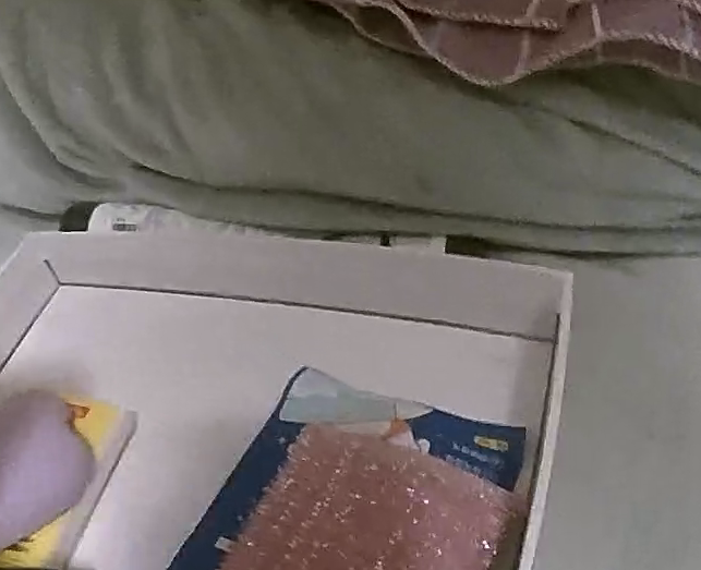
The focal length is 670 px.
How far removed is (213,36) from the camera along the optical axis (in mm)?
347

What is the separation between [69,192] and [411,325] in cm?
23.0

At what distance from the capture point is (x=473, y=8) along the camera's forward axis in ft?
1.043

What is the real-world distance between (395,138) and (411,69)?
0.116ft

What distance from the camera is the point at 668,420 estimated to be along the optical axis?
0.244 m

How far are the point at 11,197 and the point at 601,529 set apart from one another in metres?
0.403

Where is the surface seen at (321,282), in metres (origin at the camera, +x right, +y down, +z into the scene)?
(-0.013, -0.001, 0.300)

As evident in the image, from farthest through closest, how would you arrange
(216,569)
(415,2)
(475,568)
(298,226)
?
(298,226), (415,2), (216,569), (475,568)

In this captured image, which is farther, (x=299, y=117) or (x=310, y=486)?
(x=299, y=117)

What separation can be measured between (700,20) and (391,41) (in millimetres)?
145

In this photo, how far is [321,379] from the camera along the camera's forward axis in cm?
27.3

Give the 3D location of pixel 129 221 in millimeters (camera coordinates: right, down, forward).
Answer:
(-123, -39, 366)

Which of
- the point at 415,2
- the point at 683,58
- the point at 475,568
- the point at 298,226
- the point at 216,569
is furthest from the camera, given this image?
the point at 298,226

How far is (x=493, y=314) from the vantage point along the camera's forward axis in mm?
281

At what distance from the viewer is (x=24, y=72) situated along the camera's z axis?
37.5 cm

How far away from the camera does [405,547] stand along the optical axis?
0.187 m

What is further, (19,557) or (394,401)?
(394,401)

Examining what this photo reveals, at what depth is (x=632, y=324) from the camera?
286 millimetres

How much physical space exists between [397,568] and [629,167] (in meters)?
0.217

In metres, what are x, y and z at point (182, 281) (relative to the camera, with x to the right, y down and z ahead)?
(-0.082, -0.003, 0.325)

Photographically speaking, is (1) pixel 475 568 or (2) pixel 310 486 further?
(2) pixel 310 486

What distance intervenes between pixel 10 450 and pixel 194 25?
255 mm

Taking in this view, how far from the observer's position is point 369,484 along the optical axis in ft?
0.685
